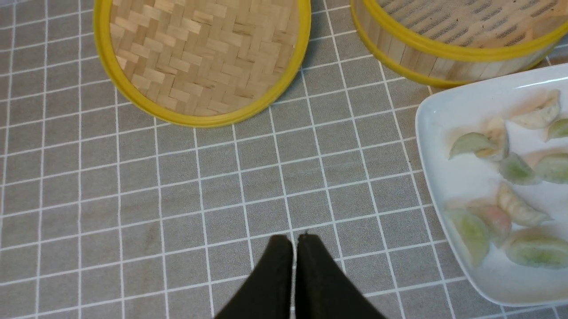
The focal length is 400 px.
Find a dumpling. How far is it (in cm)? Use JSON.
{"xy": [527, 217], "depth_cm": 39.7}
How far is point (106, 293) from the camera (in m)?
0.434
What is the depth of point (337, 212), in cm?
43.8
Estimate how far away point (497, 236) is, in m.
0.403
